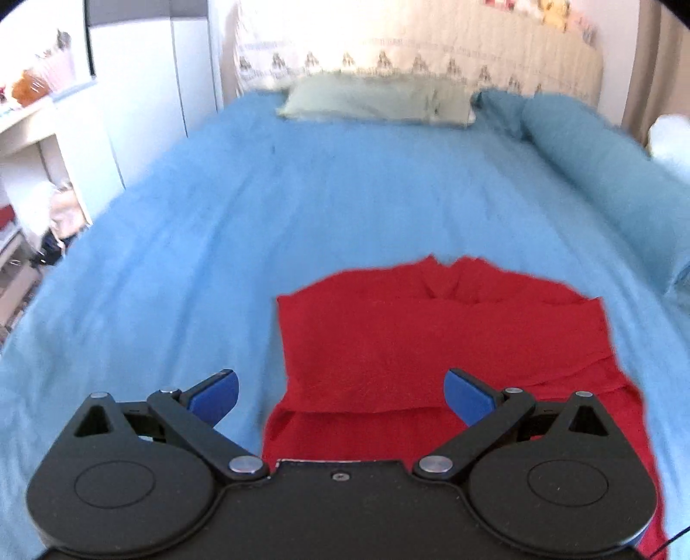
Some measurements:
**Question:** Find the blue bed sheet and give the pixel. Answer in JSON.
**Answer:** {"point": [215, 241]}

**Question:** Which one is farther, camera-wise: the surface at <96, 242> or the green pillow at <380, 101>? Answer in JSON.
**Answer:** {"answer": "green pillow at <380, 101>"}

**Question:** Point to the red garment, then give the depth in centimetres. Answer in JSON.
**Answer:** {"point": [436, 340], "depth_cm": 33.3}

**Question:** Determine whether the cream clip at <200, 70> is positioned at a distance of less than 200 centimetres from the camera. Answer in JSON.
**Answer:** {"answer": null}

